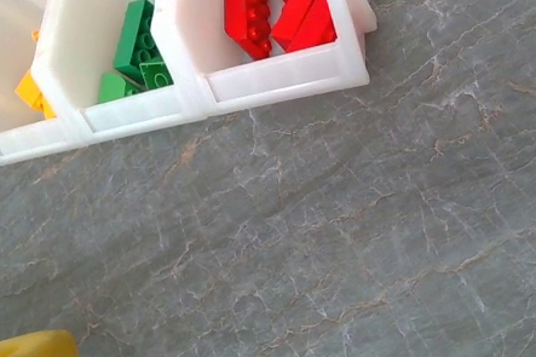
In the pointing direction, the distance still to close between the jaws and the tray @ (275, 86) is 228 millimetres.
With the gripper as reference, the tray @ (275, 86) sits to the left.
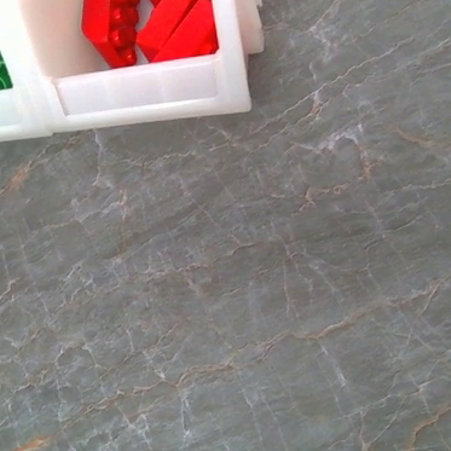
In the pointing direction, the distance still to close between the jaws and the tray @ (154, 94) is 191 millimetres.
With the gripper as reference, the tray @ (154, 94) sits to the left.
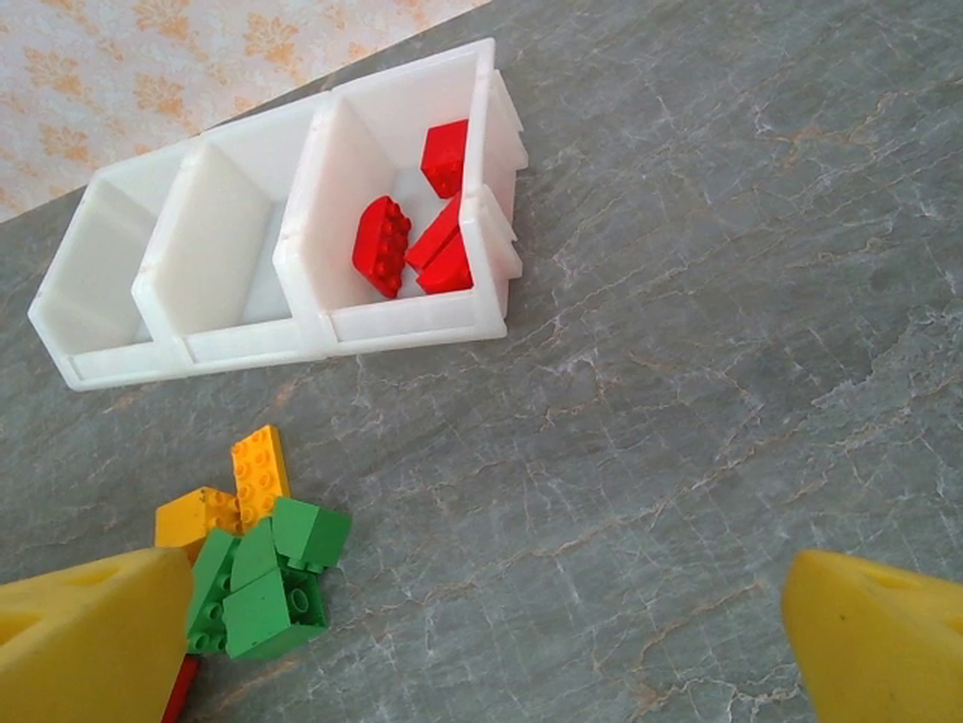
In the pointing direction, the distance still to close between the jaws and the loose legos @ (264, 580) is 157 millimetres.
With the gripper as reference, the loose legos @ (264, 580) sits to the left.
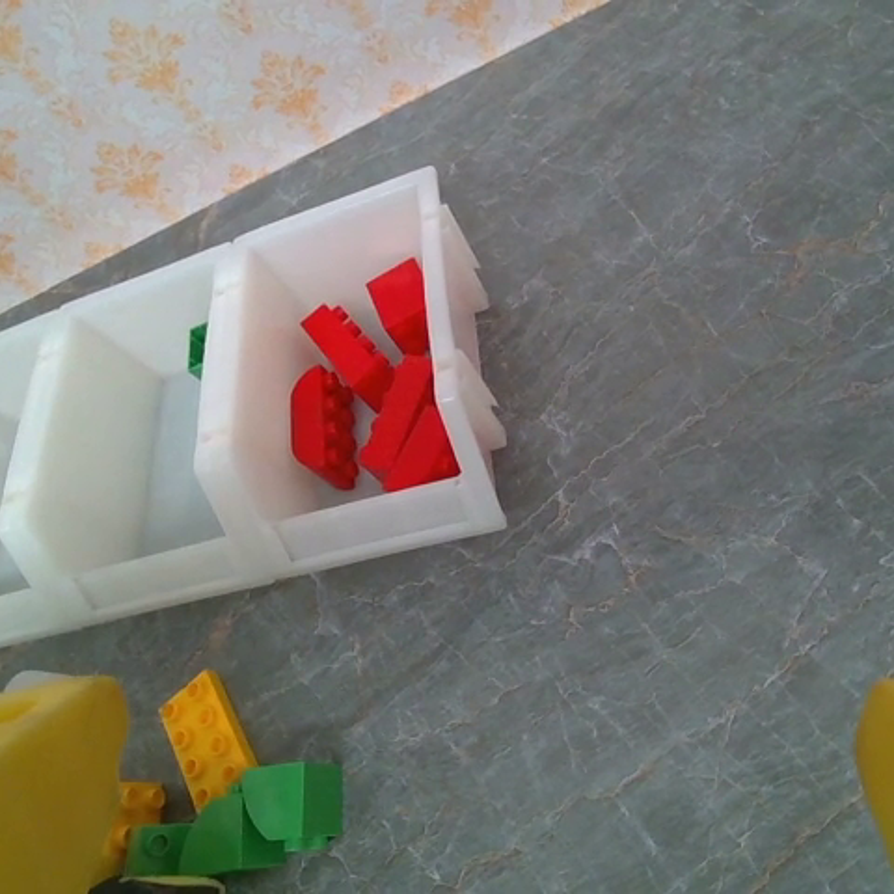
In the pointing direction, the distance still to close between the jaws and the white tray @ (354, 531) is 213 millimetres.
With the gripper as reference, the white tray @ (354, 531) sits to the left.
